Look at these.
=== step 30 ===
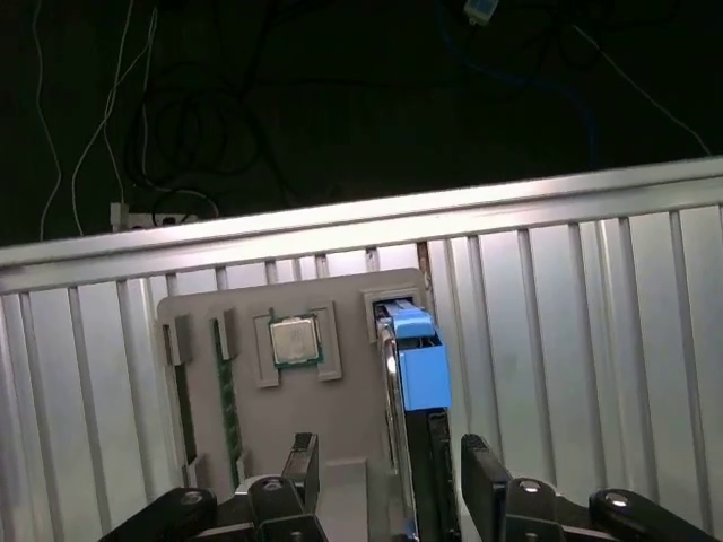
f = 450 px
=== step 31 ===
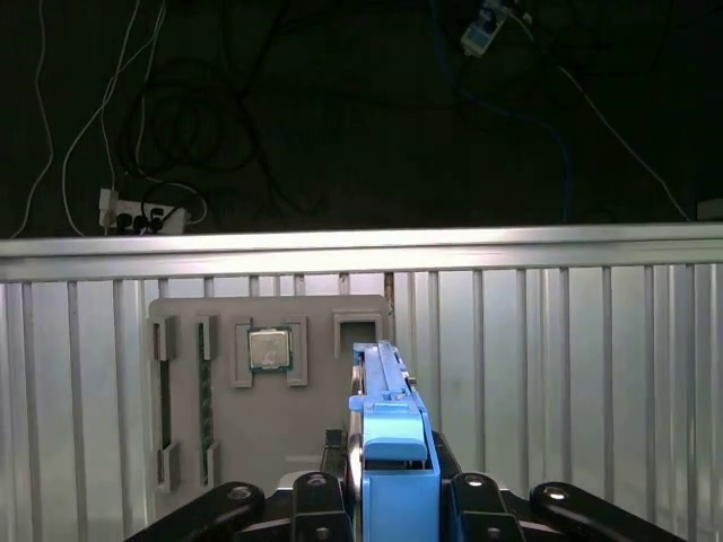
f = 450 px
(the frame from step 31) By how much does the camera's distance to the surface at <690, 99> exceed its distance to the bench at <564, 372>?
By about 85.0 cm.
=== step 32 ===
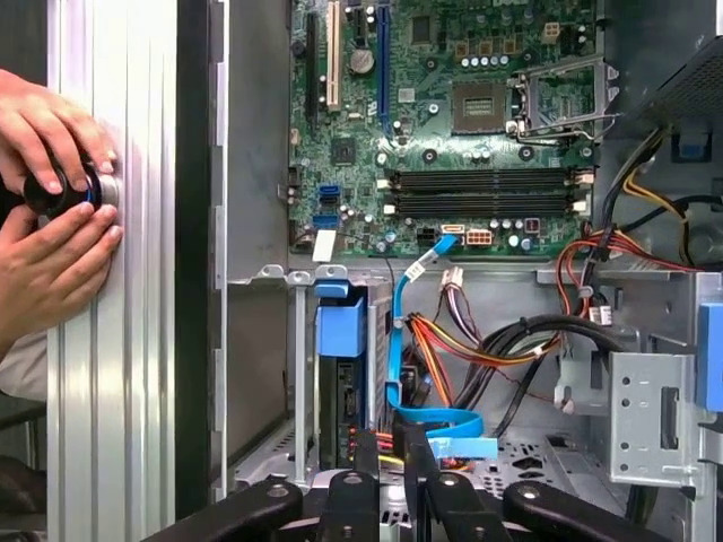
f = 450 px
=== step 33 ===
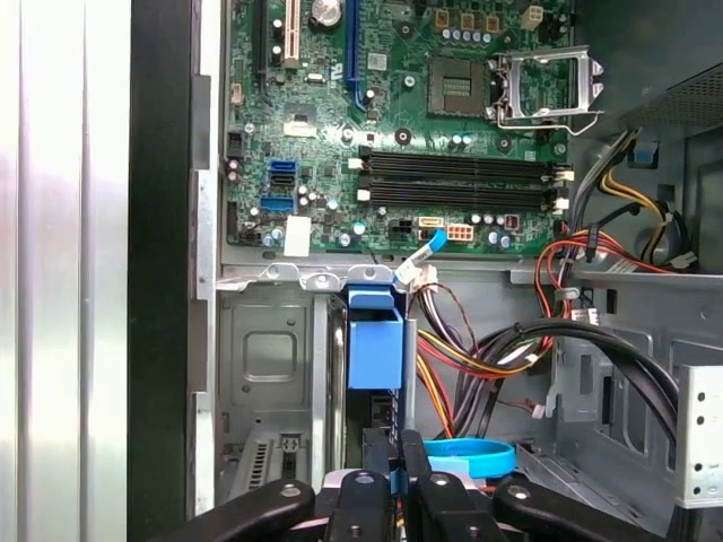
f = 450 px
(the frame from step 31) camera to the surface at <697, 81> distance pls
Roughly 125.4 cm.
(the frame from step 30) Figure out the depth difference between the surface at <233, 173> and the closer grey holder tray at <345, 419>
The gap is 83.3 cm.
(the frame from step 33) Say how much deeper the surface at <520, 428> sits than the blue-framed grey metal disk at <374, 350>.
Depth difference is 17.5 cm.
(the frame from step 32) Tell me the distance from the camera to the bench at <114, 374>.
Its depth is about 44.5 cm.
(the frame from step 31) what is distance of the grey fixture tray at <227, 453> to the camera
I'd estimate 38.9 cm.
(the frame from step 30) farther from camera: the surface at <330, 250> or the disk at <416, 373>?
The surface at <330, 250> is farther.
